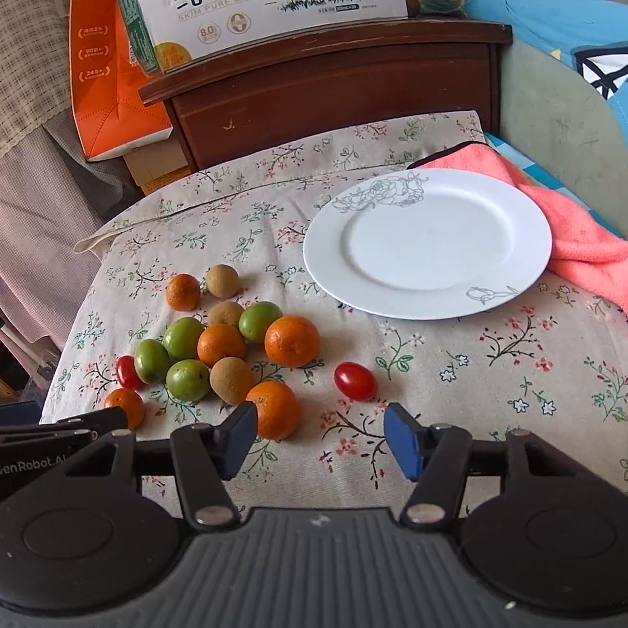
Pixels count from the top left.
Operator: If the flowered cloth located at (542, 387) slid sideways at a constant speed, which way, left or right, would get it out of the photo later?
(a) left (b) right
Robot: a
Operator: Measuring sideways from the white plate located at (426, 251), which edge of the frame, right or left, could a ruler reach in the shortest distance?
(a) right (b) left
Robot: a
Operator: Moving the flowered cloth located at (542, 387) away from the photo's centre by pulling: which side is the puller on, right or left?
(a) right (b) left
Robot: a
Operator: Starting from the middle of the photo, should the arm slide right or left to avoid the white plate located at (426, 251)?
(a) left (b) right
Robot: a
